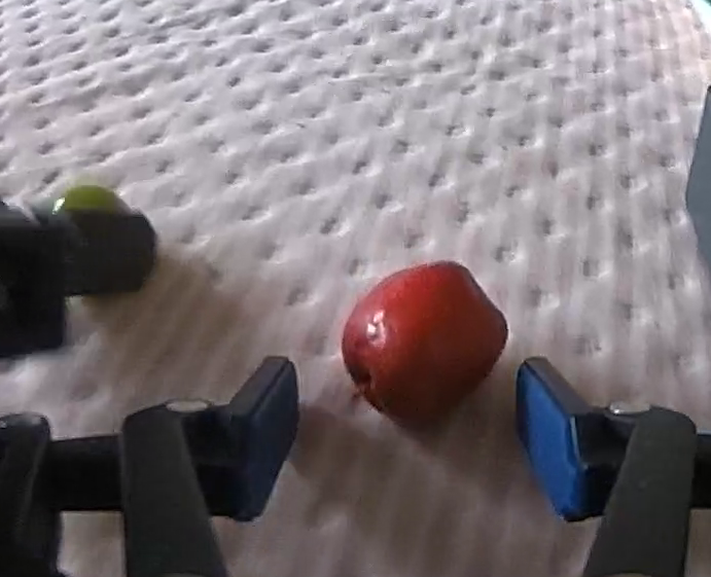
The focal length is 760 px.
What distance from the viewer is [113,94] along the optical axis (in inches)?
11.49

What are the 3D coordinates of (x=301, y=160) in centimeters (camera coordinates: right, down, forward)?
(-1.8, -4.3, 25.5)

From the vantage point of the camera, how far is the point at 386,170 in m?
0.247

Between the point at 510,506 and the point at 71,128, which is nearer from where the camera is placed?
the point at 510,506

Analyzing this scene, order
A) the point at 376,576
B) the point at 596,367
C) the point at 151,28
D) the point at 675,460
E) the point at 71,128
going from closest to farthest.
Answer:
the point at 675,460 < the point at 376,576 < the point at 596,367 < the point at 71,128 < the point at 151,28

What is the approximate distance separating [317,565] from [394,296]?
60 mm

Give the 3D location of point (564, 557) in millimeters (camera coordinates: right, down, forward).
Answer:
(42, 57, 147)

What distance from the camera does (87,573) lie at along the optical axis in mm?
136

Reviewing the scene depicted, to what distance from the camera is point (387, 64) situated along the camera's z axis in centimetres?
30.3

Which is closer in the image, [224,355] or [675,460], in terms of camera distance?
[675,460]

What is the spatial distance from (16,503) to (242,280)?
5.62 inches

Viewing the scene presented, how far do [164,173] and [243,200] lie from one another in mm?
33

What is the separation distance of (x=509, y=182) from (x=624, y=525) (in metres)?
0.182

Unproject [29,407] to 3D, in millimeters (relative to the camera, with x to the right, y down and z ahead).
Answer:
(-81, 32, 178)

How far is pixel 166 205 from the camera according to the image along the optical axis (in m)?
0.237

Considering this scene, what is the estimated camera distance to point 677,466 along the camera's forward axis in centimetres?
8.1

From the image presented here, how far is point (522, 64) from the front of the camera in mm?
300

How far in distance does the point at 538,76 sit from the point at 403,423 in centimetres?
17.5

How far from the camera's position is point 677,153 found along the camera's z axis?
25.2cm

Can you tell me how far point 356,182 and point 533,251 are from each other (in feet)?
0.203

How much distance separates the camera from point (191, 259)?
0.716ft

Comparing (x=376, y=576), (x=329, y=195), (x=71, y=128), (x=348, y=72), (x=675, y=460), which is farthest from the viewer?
(x=348, y=72)

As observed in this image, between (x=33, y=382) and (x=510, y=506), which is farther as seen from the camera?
(x=33, y=382)
